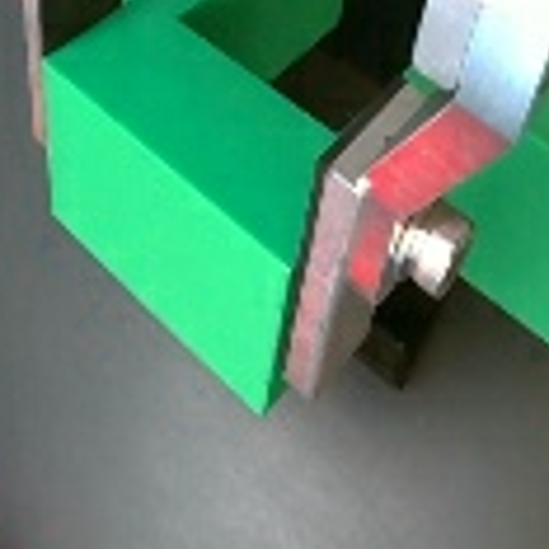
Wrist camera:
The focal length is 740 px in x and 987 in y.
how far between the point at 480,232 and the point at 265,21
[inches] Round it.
About 3 inches apart.
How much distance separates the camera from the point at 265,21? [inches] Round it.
Somewhere near 8 inches.
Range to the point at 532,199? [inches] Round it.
I'd say 7 inches.
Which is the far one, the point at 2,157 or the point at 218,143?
My answer is the point at 2,157.
